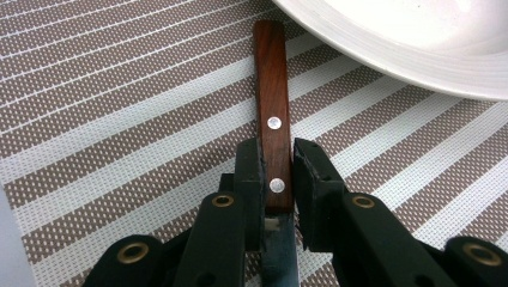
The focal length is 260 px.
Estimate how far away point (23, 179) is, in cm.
10.2
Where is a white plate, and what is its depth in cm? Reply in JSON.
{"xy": [433, 42], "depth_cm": 14.6}
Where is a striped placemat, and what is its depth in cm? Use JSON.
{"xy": [127, 115], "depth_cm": 11.8}
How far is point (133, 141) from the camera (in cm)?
11.3
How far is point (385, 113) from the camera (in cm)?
13.3
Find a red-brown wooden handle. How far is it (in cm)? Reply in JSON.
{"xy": [272, 98], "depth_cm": 10.2}
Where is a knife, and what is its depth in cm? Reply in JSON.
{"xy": [279, 263], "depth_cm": 8.2}
